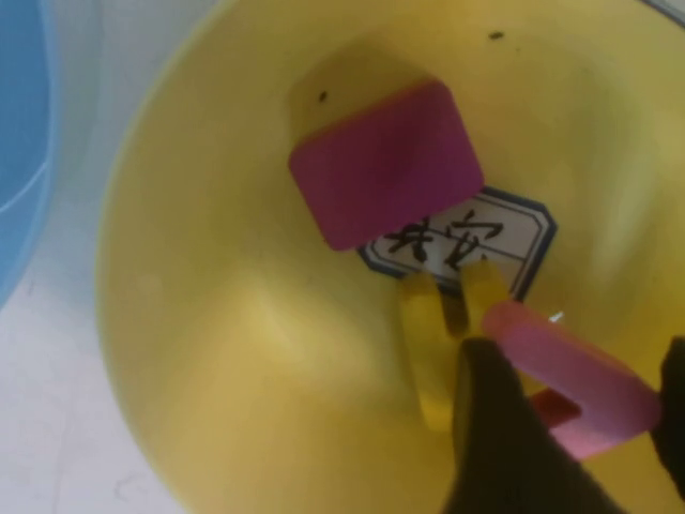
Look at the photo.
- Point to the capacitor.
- Can't see any capacitor.
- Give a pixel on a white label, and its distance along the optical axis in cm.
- (471, 241), 13.8 cm
